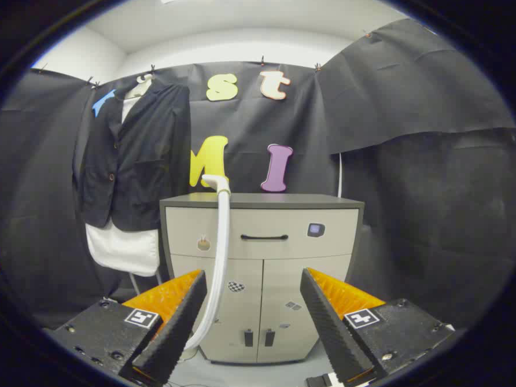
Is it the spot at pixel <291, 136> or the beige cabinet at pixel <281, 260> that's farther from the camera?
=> That would be the spot at pixel <291, 136>.
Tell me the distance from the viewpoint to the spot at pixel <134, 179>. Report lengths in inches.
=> About 19.2 inches.
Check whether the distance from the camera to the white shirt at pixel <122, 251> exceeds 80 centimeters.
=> no
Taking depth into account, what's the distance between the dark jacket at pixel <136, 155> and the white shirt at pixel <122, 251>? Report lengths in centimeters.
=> Roughly 35.4 centimeters in a straight line.
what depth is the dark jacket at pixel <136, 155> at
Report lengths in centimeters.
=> 49.8 centimeters or so.
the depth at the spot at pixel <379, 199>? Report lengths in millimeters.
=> Roughly 718 millimeters.
